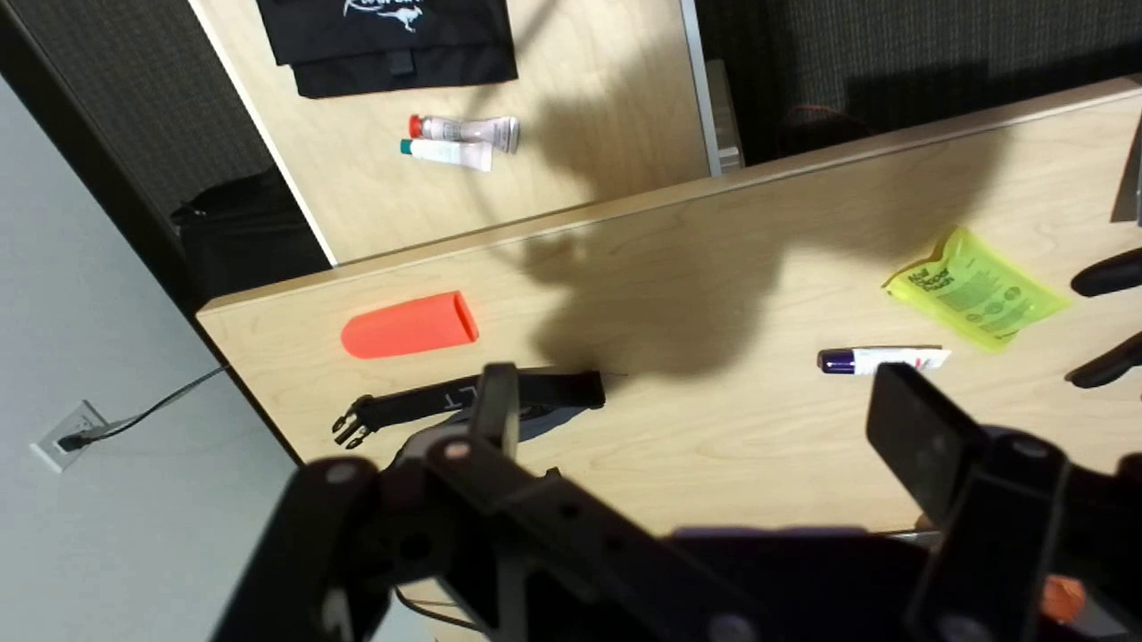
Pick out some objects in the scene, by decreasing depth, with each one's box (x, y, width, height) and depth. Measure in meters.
- white wall outlet: [30, 400, 76, 73], 1.190 m
- black fabric bag: [170, 168, 160, 130], 1.190 m
- black buckle strap: [332, 371, 274, 78], 0.506 m
- small paint tube: [401, 139, 91, 32], 0.504 m
- small paint tube: [409, 115, 111, 38], 0.487 m
- black fabric bag: [258, 0, 259, 98], 0.461 m
- yellow plastic pouch: [884, 227, 185, 124], 0.417 m

